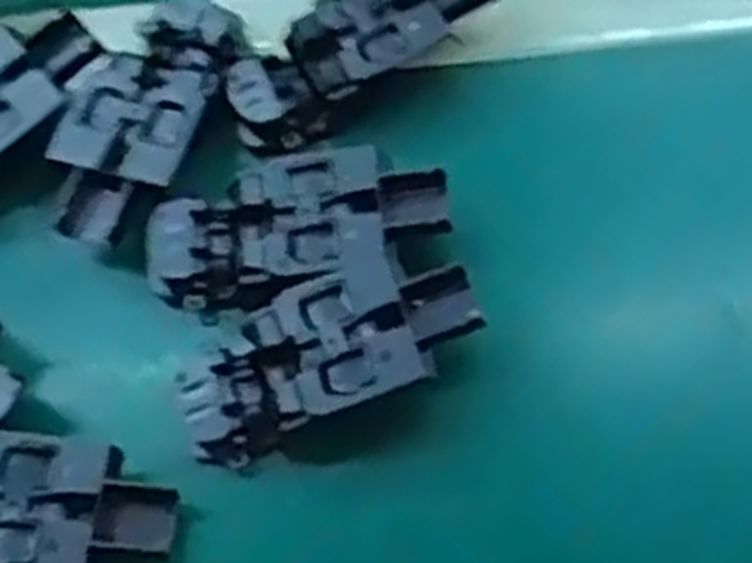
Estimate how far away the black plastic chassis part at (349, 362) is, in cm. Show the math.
Edge pixels: (182, 418), (469, 280)
Physical size ≈ 10.0 cm
Size in pixels = √((469 − 182)² + (418 − 280)²) = 318 px
Focal length ≈ 1240 px
Distance from the camera = focal length × physical size / size in pixels = 1240 × 10.0 / 318 = 39.0 cm
